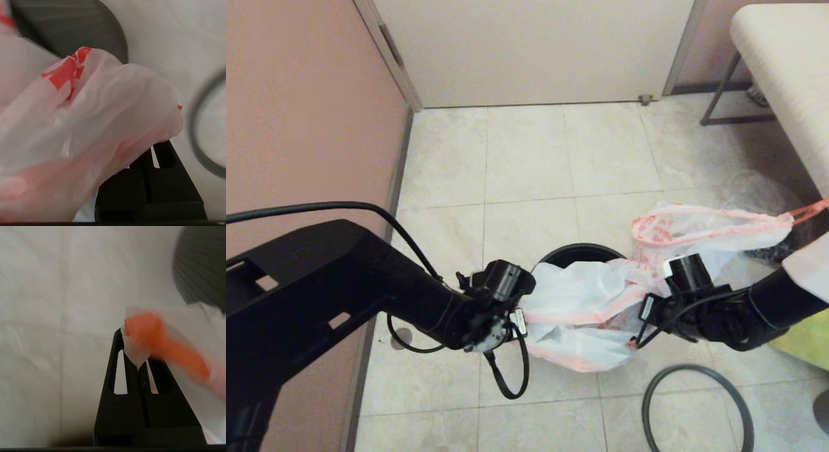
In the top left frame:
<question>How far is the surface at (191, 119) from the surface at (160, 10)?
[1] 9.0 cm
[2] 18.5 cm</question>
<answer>[2]</answer>
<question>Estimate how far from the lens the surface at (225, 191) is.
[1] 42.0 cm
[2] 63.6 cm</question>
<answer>[1]</answer>
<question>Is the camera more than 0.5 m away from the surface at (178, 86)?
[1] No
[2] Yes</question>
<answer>[1]</answer>
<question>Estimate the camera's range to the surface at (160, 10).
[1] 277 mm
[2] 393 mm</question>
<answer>[1]</answer>
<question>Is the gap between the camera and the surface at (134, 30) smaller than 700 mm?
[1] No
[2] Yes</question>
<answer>[2]</answer>
